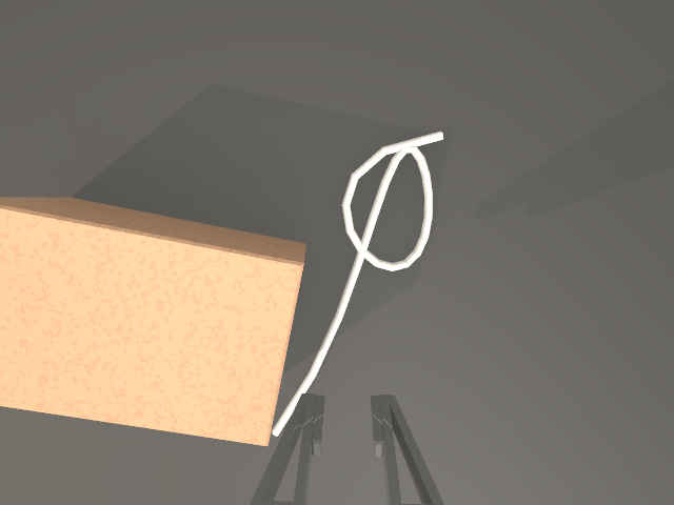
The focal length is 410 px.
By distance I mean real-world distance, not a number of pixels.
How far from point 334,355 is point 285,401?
26 millimetres

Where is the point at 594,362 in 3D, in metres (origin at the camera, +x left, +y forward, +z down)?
(-0.104, 0.164, 0.044)

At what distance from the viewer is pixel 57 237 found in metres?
0.101

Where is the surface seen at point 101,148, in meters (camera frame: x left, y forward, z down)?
(0.082, 0.142, -0.036)

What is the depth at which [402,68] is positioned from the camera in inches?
5.67

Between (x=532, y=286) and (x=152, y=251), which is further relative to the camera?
(x=532, y=286)

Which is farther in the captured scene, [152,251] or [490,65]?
[490,65]

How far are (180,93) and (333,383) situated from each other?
12.0 cm

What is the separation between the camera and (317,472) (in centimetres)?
16.3

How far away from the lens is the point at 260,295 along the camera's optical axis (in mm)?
106

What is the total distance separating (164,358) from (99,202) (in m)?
0.070

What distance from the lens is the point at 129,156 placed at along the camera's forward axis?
0.467 feet

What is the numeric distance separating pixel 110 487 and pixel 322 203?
0.452 ft

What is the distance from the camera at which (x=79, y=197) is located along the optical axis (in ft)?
0.470

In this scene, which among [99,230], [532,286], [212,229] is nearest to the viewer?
[99,230]

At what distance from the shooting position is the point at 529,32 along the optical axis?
14.5cm

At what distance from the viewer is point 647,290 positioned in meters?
0.161
